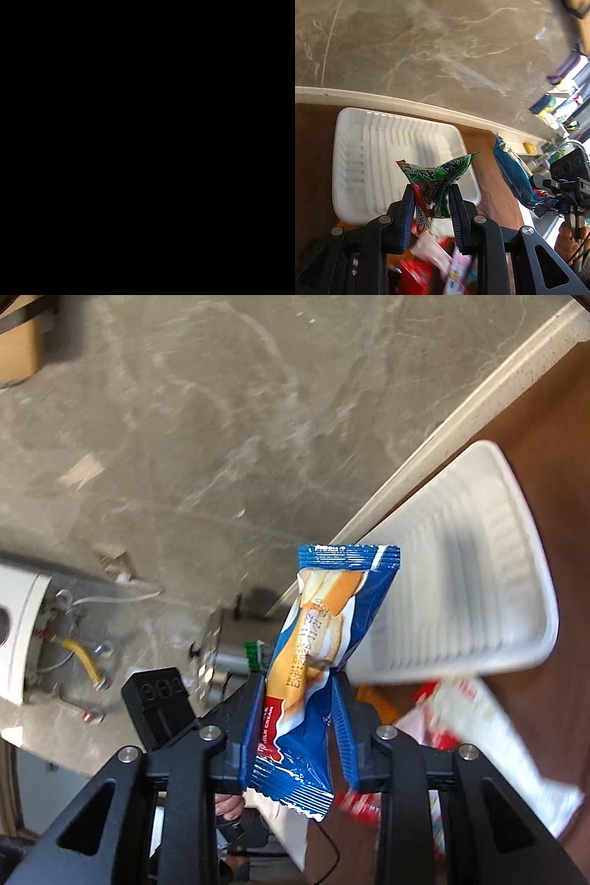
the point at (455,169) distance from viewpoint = 12.5 centimeters.
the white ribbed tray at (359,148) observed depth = 26.2 centimeters.
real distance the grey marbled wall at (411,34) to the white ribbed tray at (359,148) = 21.4 centimeters.
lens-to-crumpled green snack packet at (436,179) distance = 12.2 centimeters.
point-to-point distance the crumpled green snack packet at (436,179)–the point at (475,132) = 38.0 centimeters.
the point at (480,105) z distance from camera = 41.7 centimeters.
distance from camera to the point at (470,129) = 46.3 centimeters.
